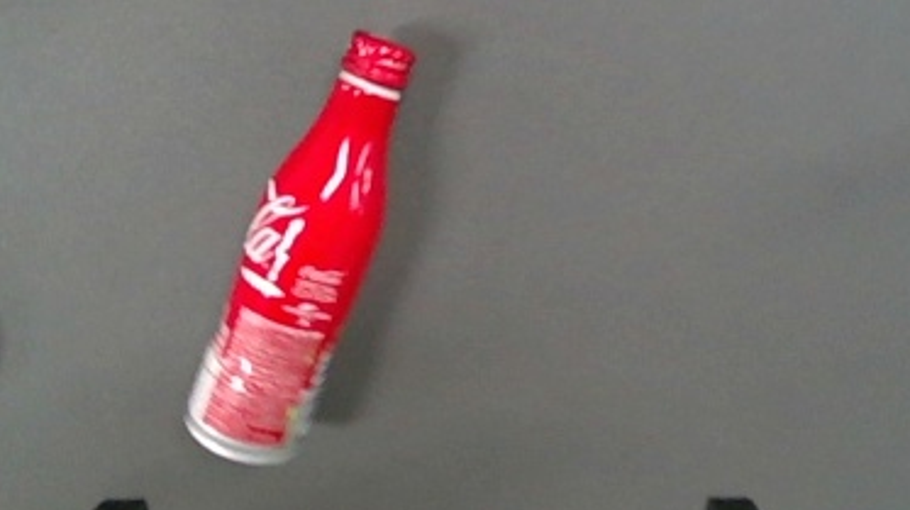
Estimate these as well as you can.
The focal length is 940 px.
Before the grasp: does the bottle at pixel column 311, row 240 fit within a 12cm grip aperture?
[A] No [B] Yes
B
